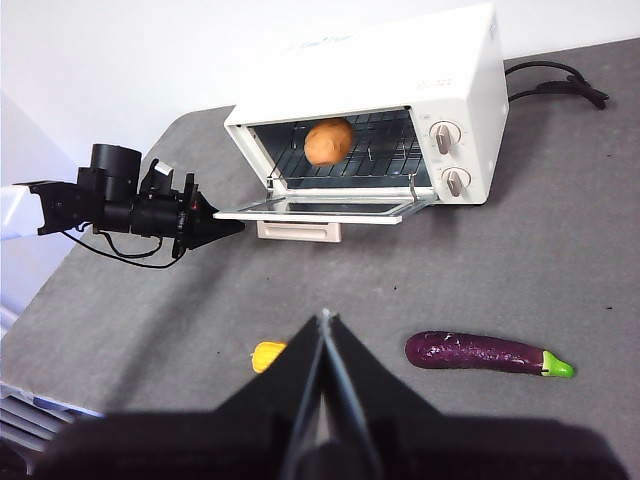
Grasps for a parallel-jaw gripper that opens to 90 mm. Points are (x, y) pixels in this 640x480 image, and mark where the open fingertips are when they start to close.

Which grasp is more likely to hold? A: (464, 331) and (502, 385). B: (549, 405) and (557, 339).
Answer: A

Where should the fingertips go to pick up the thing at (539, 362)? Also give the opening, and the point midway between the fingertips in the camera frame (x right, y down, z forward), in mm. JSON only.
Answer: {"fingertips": [[472, 389], [482, 328]], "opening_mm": 73, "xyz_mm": [166, 133, 504]}

